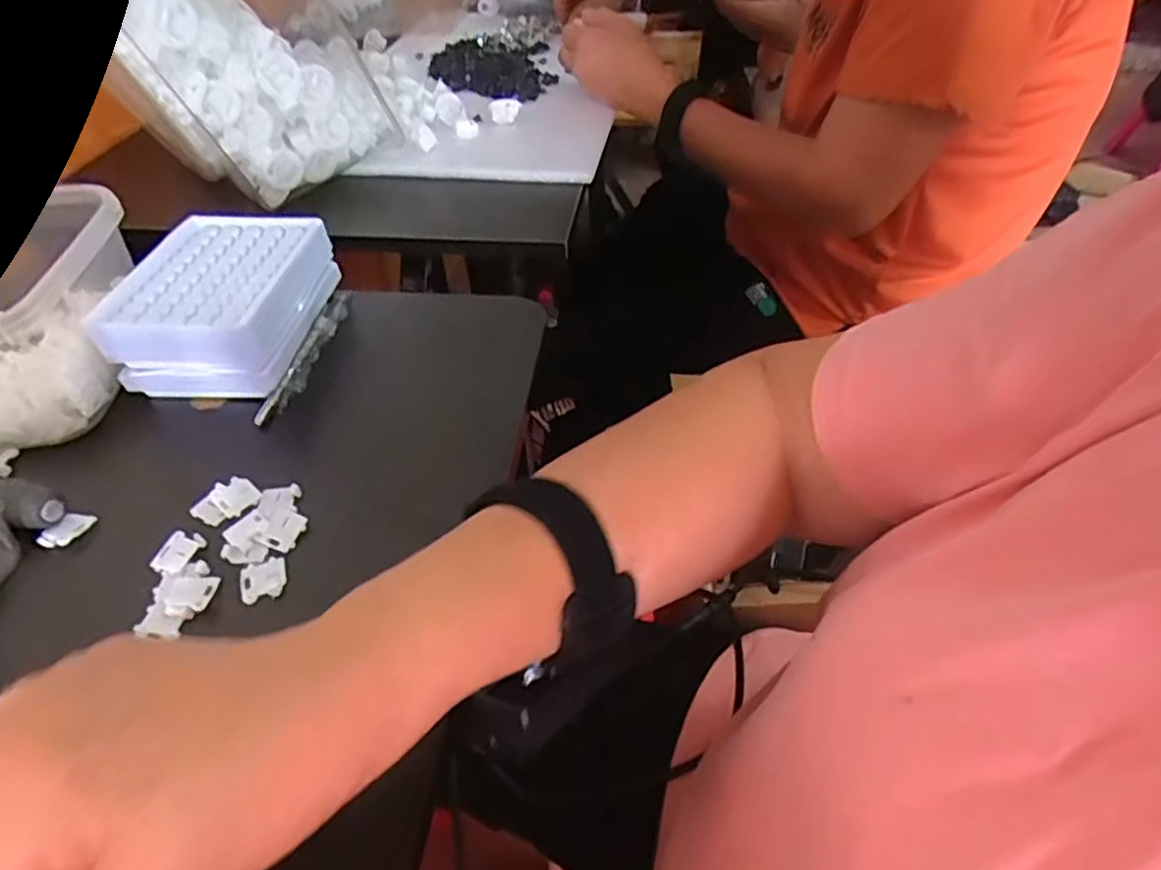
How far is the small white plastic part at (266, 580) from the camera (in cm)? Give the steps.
Edges: (273, 556), (273, 598)
Actual span ≈ 2.0 cm
Span in the image = 598 − 556 = 42 px
Focal length ≈ 690 px
Depth = focal length × actual span ÷ span in the image = 690 × 2.0 ÷ 42 = 32.9 cm
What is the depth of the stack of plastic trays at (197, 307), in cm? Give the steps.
Edges: (92, 310), (321, 310)
Actual span ≈ 14.9 cm
Span in the image = 321 − 92 = 229 px
Depth = focal length × actual span ÷ span in the image = 690 × 14.9 ÷ 229 = 44.9 cm
